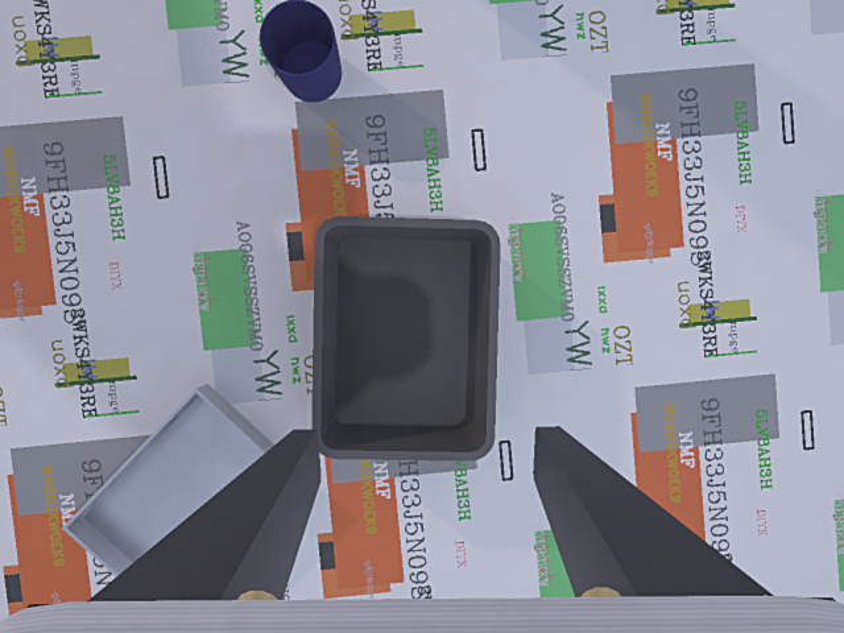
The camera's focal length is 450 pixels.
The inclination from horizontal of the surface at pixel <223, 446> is 0°.
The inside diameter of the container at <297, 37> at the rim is 1.5 inches.
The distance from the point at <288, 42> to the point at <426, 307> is 7.1 inches.
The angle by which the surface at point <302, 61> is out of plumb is 90°.
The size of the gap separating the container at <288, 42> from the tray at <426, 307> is 3.2 inches.
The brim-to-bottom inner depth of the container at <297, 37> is 1.4 inches.
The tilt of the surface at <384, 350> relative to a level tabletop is 0°.
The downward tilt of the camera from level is 88°.
